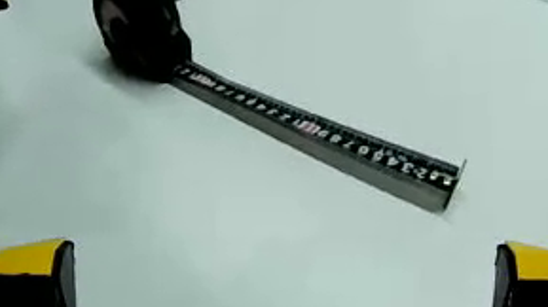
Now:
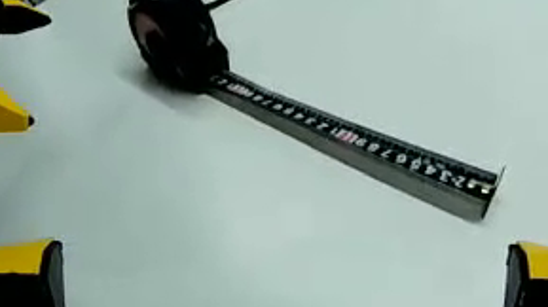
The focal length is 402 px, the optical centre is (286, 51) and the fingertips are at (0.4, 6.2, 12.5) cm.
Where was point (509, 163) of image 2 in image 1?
[470, 158]
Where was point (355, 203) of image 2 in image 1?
[317, 194]
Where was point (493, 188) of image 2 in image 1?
[455, 180]
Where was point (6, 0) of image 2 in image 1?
out of view
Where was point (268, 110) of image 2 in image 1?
[230, 101]
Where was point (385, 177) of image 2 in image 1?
[348, 168]
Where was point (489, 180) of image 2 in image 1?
[451, 172]
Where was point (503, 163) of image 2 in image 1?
[464, 157]
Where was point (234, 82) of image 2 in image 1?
[196, 72]
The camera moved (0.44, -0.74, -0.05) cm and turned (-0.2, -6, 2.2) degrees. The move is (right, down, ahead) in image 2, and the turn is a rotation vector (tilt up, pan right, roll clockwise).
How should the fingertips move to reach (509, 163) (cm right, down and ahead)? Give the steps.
In image 1: (470, 158)
Lens distortion: too large to triangulate
Depth: about 22.4 cm
Right of the camera: about 14.4 cm
Down from the camera: about 7.3 cm
From the fingertips = (right, down, depth) - fingertips = (14.4, 7.3, 22.4) - (0.4, 6.2, 12.5) = (14.0, 1.1, 9.9) cm
Between the fingers? no
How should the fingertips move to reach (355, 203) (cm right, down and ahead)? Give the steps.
In image 1: (317, 194)
Lens distortion: too large to triangulate
Depth: about 22.2 cm
Right of the camera: about 4.0 cm
Down from the camera: about 9.0 cm
From the fingertips = (right, down, depth) - fingertips = (4.0, 9.0, 22.2) - (0.4, 6.2, 12.5) = (3.6, 2.8, 9.7) cm
Between the fingers? no
